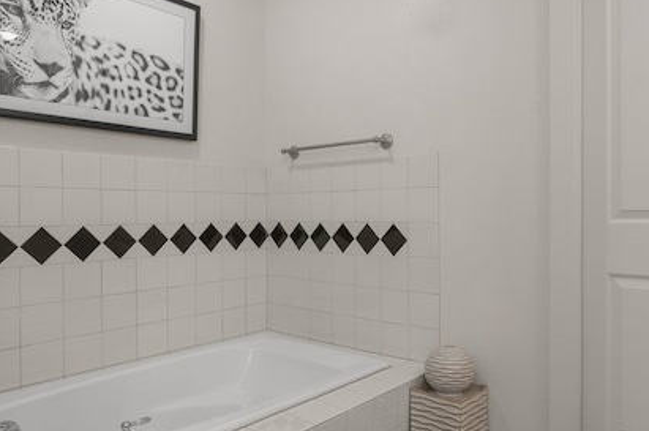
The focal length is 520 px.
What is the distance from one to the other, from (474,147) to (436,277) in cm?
55

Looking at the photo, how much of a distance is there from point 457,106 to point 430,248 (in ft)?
1.93

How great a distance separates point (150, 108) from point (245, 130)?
0.55 metres

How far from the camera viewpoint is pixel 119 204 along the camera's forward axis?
2204 millimetres

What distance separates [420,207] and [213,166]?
3.45 ft

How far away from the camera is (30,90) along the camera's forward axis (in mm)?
1957

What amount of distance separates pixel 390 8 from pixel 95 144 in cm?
138

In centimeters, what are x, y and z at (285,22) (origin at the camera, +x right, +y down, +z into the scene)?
(-20, -101, 271)

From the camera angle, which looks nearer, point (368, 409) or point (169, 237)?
point (368, 409)

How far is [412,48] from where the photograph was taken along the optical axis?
85.7 inches

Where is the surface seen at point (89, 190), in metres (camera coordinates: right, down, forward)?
(-0.94, -0.10, 2.11)

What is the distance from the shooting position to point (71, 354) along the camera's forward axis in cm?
206

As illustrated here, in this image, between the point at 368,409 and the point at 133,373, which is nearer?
the point at 368,409

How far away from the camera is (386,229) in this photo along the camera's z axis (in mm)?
2272

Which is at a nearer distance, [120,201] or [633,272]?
[633,272]

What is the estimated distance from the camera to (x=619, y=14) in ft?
5.52

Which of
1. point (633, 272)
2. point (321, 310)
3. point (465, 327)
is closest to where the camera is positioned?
point (633, 272)

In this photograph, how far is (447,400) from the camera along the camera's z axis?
1824 millimetres

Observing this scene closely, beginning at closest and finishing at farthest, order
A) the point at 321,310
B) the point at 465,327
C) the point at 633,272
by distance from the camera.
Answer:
1. the point at 633,272
2. the point at 465,327
3. the point at 321,310

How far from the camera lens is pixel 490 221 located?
1.94m

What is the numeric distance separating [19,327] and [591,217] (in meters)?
2.08

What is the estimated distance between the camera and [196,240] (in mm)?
2473

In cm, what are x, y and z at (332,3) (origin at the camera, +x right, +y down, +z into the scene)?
(4, -102, 249)
